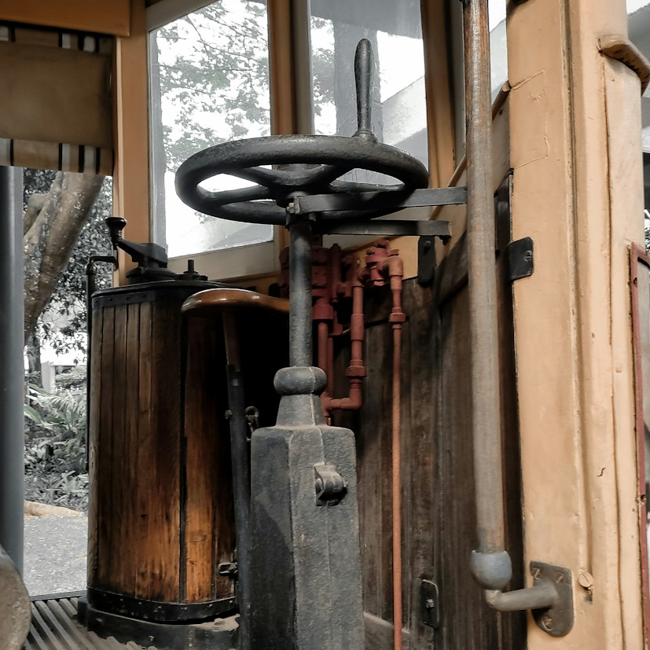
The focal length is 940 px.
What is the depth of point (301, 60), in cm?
254.1
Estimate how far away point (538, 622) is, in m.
1.212
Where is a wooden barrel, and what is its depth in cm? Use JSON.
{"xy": [159, 460], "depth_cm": 246.2}
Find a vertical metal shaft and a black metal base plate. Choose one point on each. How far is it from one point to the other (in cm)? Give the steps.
Vertical metal shaft: at (483, 284), depth: about 120.5 cm
Black metal base plate: at (162, 632), depth: about 242.4 cm
Difference in the image plane: about 96.5 cm
Depth difference = 242.4 - 120.5 = 121.9 cm
Distance = sqrt(difference in the image plane^2 + depth difference^2) = sqrt(96.5^2 + 121.9^2) = 155.5 cm
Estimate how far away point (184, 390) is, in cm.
246.0
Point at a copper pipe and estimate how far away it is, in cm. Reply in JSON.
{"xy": [394, 460], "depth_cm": 168.2}
